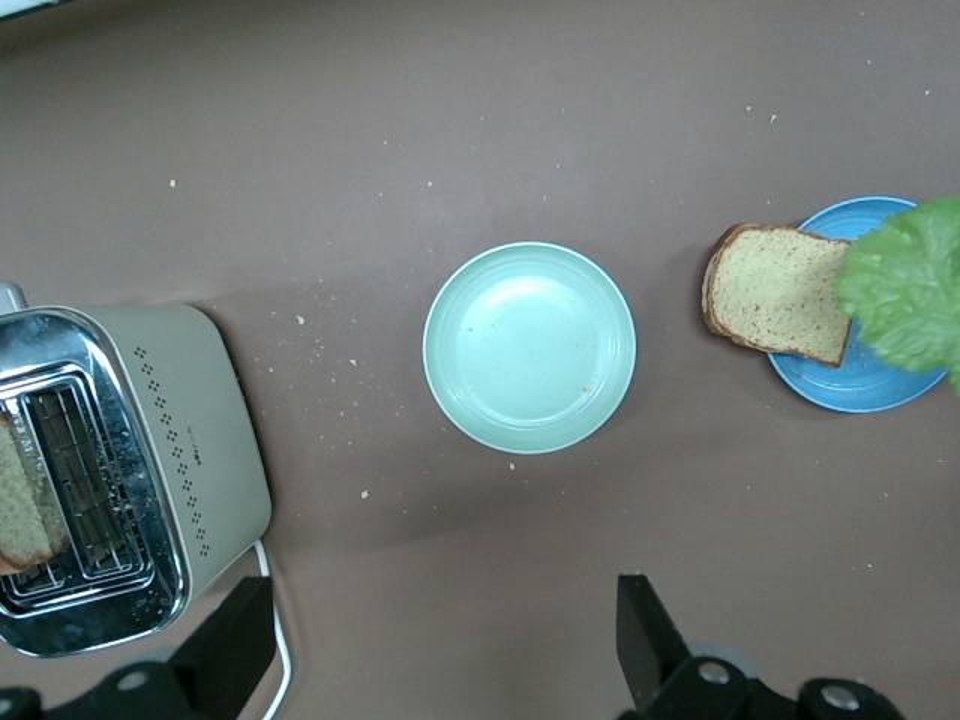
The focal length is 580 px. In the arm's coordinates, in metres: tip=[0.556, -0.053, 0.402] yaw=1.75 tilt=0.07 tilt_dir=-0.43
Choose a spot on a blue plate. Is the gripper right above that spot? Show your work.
Blue plate: at (528, 333)
Spot straight below the gripper: (492, 369)
Gap right in the picture ≈ 0.036 m
Gap up in the picture ≈ 0.034 m
Picture right, in the arm's axes = (cos(yaw), sin(yaw)) = (cos(1.75), sin(1.75)) = (-0.178, 0.984)
Picture up, in the arm's axes = (-sin(yaw), cos(yaw)) = (-0.984, -0.178)
Move = gap right · picture right + gap up · picture up = 0.036 · (-0.178, 0.984) + 0.034 · (-0.984, -0.178) = (-0.040, 0.029) m
Goal = tip + move = (0.556, -0.053) + (-0.040, 0.029) = (0.516, -0.024) m
Distance to move = √((-0.040)² + 0.029²) = 0.049 m
Lined up (within 0.02 m)? 0.049 ≥ 0.02, so no
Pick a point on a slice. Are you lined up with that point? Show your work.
Slice: at (771, 276)
Spot straight below the gripper: (492, 369)
Gap right in the picture ≈ 0.245 m
Gap up in the picture ≈ 0.085 m
Picture right, in the arm's axes = (cos(yaw), sin(yaw)) = (cos(1.75), sin(1.75)) = (-0.178, 0.984)
Picture up, in the arm's axes = (-sin(yaw), cos(yaw)) = (-0.984, -0.178)
Move = gap right · picture right + gap up · picture up = 0.245 · (-0.178, 0.984) + 0.085 · (-0.984, -0.178) = (-0.127, 0.226) m
Goal = tip + move = (0.556, -0.053) + (-0.127, 0.226) = (0.429, 0.173) m
Distance to move = √((-0.127)² + 0.226²) = 0.259 m
Lined up (within 0.02 m)? 0.259 ≥ 0.02, so no
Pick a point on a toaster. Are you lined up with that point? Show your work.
Toaster: at (122, 401)
Spot straight below the gripper: (492, 369)
Gap right in the picture ≈ -0.247 m
Gap up in the picture ≈ 0.009 m, ignoring height (the point only appears below the landing spot because of the viewpoint)
Picture right, in the arm's axes = (cos(yaw), sin(yaw)) = (cos(1.75), sin(1.75)) = (-0.178, 0.984)
Picture up, in the arm's axes = (-sin(yaw), cos(yaw)) = (-0.984, -0.178)
Move = gap right · picture right + gap up · picture up = -0.247 · (-0.178, 0.984) + 0.009 · (-0.984, -0.178) = (0.035, -0.245) m
Goal = tip + move = (0.556, -0.053) + (0.035, -0.245) = (0.591, -0.298) m
Distance to move = √(0.035² + (-0.245)²) = 0.247 m
Lined up (within 0.02 m)? 0.247 ≥ 0.02, so no
